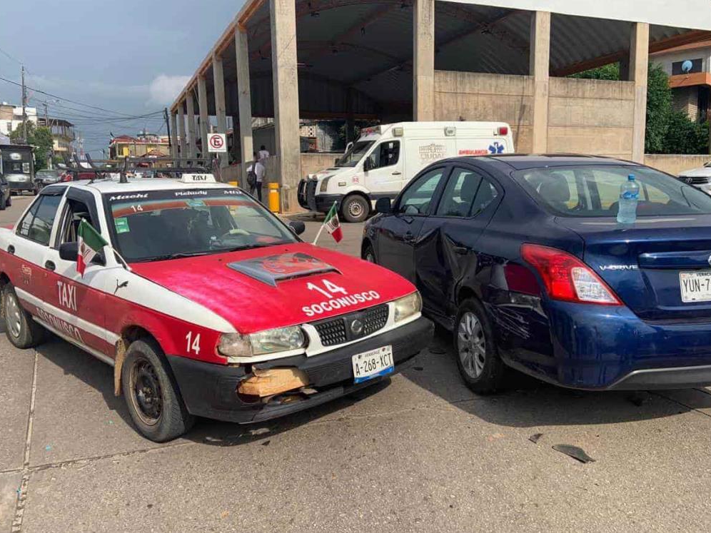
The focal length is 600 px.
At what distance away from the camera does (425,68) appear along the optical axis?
2027 cm

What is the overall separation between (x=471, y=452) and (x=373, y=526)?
0.89m

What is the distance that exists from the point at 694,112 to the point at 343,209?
42829mm

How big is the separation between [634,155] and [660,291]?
23303mm

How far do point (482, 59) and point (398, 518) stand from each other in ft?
105

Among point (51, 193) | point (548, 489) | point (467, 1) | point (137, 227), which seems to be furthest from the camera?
point (467, 1)

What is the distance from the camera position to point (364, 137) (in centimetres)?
1678

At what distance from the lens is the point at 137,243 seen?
4230mm

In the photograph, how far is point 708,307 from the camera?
3.25 m

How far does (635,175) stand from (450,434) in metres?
2.39

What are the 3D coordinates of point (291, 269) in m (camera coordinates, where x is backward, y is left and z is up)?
(-3.87, 0.41, -0.02)

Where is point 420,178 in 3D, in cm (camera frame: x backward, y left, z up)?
(-566, -61, 83)

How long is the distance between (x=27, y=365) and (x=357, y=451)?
3259 mm

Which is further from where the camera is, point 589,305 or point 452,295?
point 452,295

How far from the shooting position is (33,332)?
5.34m

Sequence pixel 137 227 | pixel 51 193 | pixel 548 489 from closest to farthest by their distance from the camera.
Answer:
1. pixel 548 489
2. pixel 137 227
3. pixel 51 193

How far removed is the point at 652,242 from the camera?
3.23 meters

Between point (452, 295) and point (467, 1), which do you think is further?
point (467, 1)

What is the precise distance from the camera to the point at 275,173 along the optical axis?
21.0 meters

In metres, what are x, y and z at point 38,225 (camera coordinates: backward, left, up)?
(-5.24, 2.77, 0.36)

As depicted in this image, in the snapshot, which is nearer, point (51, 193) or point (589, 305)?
point (589, 305)

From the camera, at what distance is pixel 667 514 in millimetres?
2741

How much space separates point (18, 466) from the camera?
3.36 meters
